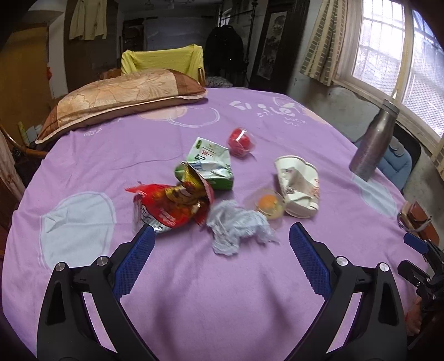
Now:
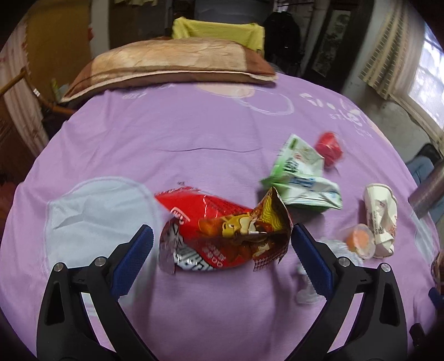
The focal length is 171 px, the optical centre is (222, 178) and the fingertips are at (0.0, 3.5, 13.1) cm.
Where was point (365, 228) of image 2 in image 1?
[271, 192]
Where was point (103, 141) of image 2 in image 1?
[74, 170]
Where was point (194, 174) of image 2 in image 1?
[135, 180]
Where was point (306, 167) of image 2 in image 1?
[213, 158]
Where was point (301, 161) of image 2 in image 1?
[208, 155]
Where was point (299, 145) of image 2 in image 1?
[204, 144]
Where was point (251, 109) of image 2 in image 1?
[180, 126]
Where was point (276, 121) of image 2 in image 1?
[200, 131]
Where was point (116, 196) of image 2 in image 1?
[87, 202]
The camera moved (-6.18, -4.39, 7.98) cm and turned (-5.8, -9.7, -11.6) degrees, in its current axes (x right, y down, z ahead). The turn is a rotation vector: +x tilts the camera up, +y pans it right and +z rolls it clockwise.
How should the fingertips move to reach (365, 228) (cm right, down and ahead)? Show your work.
In image 1: (271, 192)
Lens distortion: too large to triangulate
Depth: about 13.9 cm
Right of the camera: about 16.4 cm
Down from the camera: about 5.7 cm
Offset = (right, down, depth) - fingertips = (16.4, 5.7, 13.9) - (0.0, 3.5, 13.1) = (16.4, 2.2, 0.8) cm
Between the fingers? no
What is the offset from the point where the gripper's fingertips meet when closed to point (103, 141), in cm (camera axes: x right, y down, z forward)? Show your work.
In image 1: (74, 170)
Lens distortion: too large to triangulate
Depth: about 21.4 cm
Right of the camera: about -18.5 cm
Down from the camera: about -5.7 cm
Offset = (right, down, depth) - fingertips = (-18.5, -5.7, 21.4) - (0.0, 3.5, 13.1) = (-18.5, -9.2, 8.3) cm
Between the fingers? no
